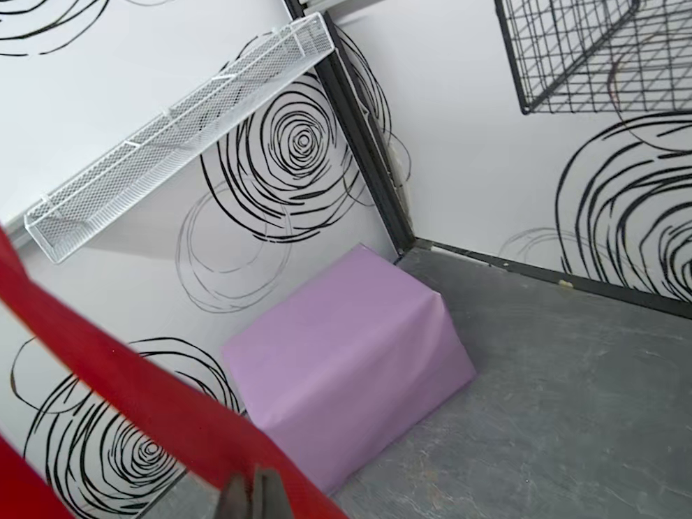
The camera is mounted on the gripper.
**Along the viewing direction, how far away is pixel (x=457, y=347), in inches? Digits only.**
22.0

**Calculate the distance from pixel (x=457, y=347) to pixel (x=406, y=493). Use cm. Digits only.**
15.3

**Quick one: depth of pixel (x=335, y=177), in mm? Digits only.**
807

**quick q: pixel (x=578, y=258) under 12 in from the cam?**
No.

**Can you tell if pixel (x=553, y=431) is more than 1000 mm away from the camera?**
No.

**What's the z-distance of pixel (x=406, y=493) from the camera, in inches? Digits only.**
20.7

